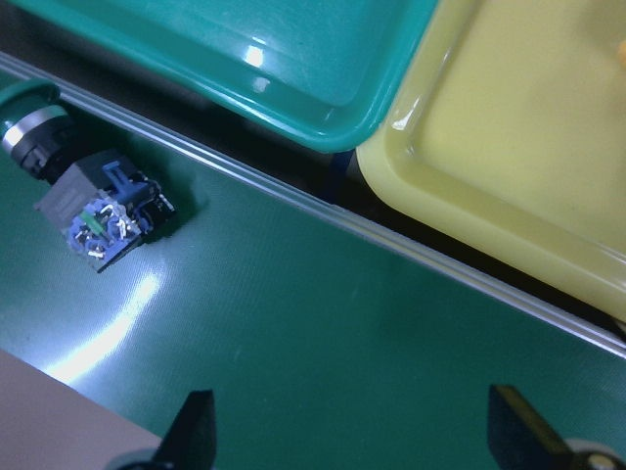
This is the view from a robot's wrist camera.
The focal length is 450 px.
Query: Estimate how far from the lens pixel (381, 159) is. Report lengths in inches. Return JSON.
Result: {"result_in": 9}
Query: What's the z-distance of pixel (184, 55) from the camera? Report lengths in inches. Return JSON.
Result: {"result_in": 9}
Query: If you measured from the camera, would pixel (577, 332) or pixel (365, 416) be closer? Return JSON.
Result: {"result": "pixel (577, 332)"}
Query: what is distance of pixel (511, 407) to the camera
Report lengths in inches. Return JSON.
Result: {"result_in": 5}
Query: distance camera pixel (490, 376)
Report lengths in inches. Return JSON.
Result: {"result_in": 8}
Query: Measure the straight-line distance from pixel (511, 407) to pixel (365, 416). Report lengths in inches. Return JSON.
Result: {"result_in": 4}
